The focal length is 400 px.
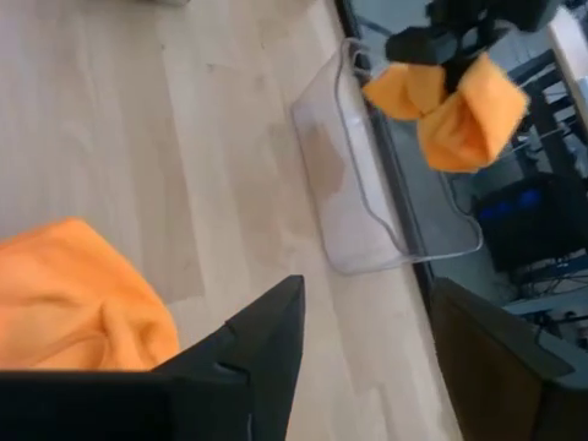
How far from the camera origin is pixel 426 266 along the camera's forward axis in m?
0.509

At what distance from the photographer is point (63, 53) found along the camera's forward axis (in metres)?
0.349

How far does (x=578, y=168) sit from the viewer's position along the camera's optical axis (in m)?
1.974

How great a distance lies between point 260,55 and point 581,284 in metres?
2.309

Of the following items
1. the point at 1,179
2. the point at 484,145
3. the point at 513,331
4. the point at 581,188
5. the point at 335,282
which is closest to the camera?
the point at 513,331

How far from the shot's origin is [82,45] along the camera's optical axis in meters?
0.361

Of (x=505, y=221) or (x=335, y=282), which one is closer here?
(x=335, y=282)

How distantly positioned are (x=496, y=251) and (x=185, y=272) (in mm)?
2264

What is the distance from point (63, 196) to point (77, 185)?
0.046 ft

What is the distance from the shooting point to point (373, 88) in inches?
16.44

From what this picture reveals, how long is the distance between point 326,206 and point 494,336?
14.70 inches

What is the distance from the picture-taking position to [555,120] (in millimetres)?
2148

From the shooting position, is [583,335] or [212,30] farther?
[583,335]

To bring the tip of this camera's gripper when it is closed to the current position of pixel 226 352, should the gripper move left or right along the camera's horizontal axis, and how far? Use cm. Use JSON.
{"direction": "left", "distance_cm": 3.2}

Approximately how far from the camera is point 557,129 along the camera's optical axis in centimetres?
211.8

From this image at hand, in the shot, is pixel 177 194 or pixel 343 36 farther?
pixel 343 36

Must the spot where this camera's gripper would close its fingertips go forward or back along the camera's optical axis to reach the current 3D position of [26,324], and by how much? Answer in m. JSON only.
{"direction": "forward", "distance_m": 0.139}

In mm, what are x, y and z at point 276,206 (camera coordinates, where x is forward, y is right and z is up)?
(422, -18, 15)

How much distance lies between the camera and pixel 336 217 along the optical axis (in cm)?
42.6

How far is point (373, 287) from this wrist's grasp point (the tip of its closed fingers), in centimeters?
36.6

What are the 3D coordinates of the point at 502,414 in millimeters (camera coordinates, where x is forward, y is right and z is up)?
(66, 37, -35)

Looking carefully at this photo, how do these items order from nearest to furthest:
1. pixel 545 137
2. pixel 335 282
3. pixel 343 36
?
pixel 335 282, pixel 343 36, pixel 545 137

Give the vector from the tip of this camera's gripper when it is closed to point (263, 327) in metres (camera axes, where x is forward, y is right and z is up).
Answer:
(-0.034, -0.027, 0.000)

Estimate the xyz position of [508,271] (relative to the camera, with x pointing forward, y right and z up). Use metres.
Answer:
(2.221, 1.272, -0.301)

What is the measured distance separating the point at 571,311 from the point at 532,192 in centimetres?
80.9

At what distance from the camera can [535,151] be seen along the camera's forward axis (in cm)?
226.2

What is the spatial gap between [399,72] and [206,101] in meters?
0.201
